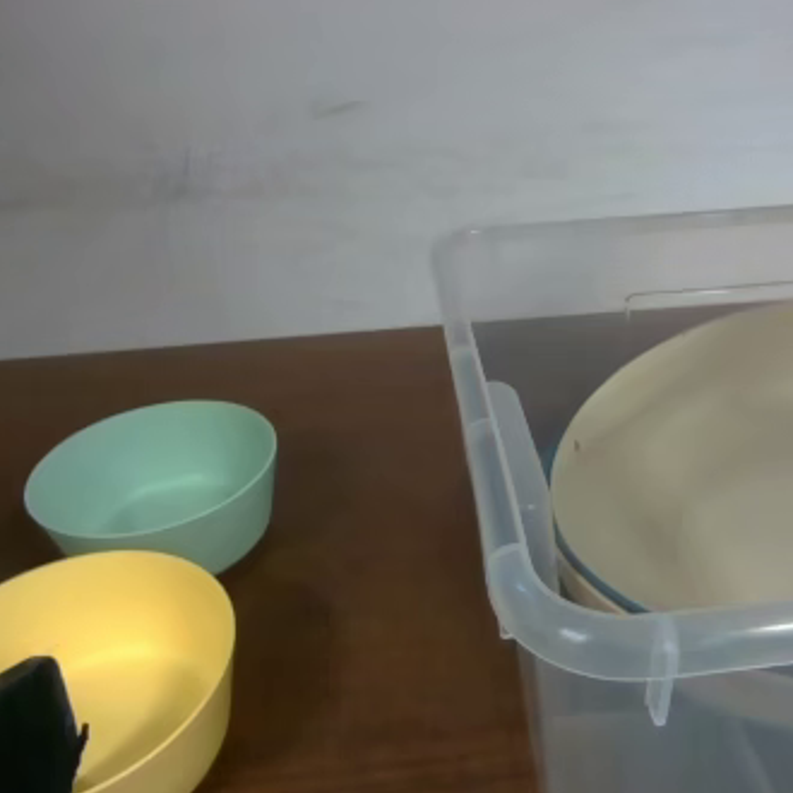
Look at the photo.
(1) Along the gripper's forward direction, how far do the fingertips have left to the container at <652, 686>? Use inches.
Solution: approx. 2.4 inches
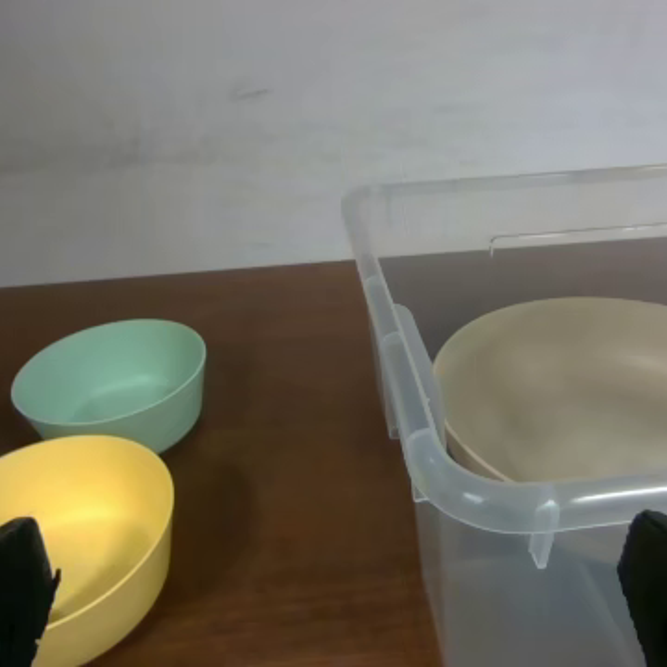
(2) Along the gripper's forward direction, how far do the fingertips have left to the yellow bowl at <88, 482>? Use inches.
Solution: approx. 7.0 inches
